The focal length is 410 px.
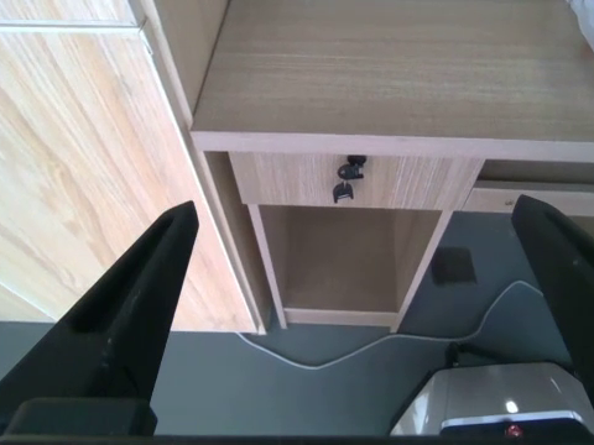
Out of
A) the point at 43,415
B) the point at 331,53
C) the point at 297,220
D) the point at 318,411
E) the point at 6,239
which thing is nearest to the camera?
the point at 43,415

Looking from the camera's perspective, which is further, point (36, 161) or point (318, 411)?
point (318, 411)

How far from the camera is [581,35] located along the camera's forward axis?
46.7 centimetres

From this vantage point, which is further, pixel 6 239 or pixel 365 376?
pixel 365 376

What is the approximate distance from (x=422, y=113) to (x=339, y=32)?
0.156 m

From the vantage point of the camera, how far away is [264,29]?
486mm

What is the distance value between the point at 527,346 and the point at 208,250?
0.778m

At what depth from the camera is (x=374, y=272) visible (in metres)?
0.892

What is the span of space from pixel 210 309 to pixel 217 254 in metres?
0.235

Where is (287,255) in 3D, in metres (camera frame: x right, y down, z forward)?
(-0.023, 0.074, 0.904)

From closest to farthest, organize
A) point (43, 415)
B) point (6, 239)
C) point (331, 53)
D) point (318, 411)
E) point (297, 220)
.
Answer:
point (43, 415) < point (331, 53) < point (6, 239) < point (318, 411) < point (297, 220)

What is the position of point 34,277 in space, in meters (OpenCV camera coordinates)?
(-0.463, 0.097, 0.724)

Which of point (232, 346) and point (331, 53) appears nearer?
point (331, 53)

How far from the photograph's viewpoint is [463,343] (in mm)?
921

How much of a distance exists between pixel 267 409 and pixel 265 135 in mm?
672

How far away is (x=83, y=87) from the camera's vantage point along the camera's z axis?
1.211ft

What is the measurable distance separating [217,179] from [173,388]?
2.005 ft

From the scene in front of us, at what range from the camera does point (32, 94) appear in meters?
0.382

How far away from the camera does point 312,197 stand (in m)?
0.492

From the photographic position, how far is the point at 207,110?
41.4 centimetres

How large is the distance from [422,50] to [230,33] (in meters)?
0.224

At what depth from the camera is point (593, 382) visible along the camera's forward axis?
0.091m

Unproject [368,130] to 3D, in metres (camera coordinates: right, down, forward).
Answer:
(0.069, -0.090, 0.396)
